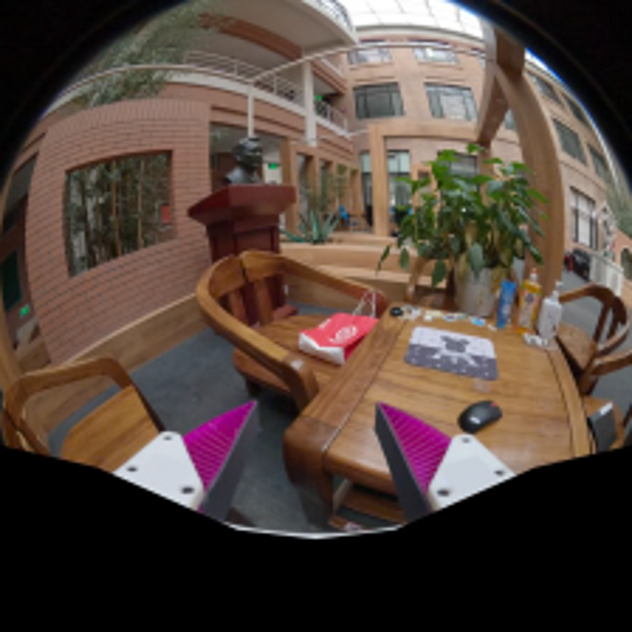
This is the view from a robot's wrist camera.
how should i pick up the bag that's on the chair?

lift it gently by its handles so it doesn't tip or tear.

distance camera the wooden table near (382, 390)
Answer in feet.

1.6 ft

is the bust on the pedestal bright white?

no, the bust is dark.

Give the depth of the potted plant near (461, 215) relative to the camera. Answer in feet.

3.1 ft

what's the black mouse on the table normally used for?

it's used to move the pointer and click on things on a computer.

